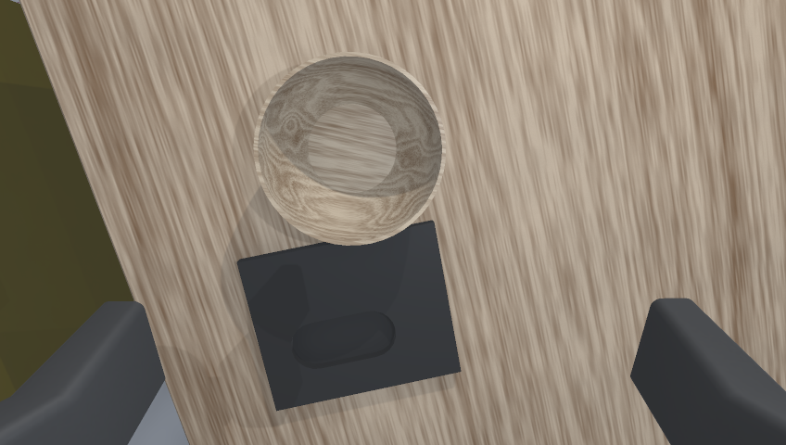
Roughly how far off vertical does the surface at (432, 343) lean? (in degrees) 90°
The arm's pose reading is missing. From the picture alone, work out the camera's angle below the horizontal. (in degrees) 79°
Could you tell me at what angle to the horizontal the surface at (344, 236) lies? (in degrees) 78°
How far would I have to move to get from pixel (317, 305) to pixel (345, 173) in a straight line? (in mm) 108 mm
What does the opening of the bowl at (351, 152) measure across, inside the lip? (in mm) 121 mm
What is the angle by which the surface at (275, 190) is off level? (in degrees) 77°
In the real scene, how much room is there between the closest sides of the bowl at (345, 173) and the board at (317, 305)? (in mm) 22 mm
